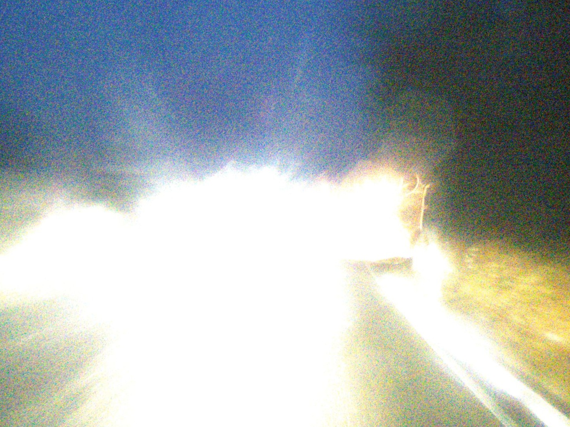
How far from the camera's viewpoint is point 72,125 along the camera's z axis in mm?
16969

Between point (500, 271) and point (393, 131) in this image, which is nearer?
point (500, 271)

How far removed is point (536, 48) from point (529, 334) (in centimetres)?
654

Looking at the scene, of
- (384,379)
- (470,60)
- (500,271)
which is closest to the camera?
(384,379)

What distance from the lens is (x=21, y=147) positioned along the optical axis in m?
16.9

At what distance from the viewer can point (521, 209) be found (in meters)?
17.3

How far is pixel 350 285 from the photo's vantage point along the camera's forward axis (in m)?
16.8

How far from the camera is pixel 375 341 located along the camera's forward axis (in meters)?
8.84

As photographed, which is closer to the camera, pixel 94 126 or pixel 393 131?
pixel 94 126

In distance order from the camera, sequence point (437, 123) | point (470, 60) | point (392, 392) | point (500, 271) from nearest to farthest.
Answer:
1. point (392, 392)
2. point (500, 271)
3. point (470, 60)
4. point (437, 123)

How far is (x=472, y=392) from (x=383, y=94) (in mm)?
27702

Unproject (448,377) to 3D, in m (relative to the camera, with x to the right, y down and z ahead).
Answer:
(1.69, 1.62, 6.97)

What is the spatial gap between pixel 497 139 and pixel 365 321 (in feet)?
35.4

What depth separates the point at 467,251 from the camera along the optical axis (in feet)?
55.0

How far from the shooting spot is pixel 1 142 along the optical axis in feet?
54.5

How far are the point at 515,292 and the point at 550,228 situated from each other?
3.97 meters

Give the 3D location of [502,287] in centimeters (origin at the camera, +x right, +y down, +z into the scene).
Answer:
(384, 125, 1188)

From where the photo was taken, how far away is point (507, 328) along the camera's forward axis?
9.14 m

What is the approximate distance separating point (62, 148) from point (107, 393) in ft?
38.8

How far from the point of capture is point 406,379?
6.77m

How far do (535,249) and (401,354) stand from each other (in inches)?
252

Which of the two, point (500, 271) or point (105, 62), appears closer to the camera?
point (500, 271)

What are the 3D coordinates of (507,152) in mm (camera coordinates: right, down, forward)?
(5759, -1505, 17422)
